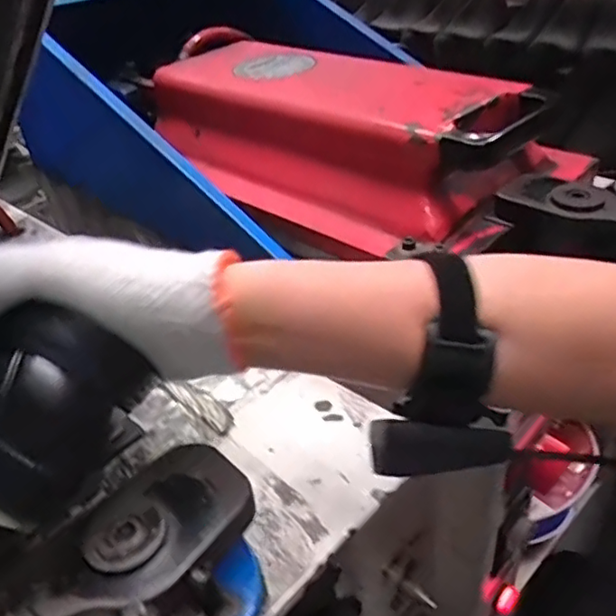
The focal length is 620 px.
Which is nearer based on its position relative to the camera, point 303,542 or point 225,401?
point 303,542

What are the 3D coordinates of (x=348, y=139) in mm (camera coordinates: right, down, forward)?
(38, -160, 594)

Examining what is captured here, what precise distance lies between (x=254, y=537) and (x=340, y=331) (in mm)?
161

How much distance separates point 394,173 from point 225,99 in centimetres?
25.5

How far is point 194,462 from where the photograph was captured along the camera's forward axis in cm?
34.5

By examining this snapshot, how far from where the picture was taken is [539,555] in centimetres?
72.9

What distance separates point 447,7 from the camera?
127.8 centimetres

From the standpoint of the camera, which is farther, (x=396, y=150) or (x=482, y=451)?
(x=396, y=150)

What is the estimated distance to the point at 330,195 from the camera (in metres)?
0.614

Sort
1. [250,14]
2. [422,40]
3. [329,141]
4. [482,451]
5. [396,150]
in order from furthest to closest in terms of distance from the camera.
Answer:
[422,40]
[250,14]
[329,141]
[396,150]
[482,451]

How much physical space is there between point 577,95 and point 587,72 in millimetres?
45

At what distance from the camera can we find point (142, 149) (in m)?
0.636

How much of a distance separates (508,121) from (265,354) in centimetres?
40.6

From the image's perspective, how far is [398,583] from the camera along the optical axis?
0.464 metres

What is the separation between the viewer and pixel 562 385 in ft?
1.013

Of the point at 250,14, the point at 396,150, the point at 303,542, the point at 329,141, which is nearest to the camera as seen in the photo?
the point at 303,542

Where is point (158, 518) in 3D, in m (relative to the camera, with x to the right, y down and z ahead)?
(-0.075, 0.105, 0.311)

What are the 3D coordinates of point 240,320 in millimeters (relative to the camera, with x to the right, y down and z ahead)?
(-32, 6, 293)

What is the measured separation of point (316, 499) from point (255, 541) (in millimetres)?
46

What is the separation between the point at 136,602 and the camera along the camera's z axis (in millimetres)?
283

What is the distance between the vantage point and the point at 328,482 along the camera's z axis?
0.407 metres

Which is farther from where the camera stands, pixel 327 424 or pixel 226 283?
pixel 327 424

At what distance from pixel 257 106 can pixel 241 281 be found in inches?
17.42
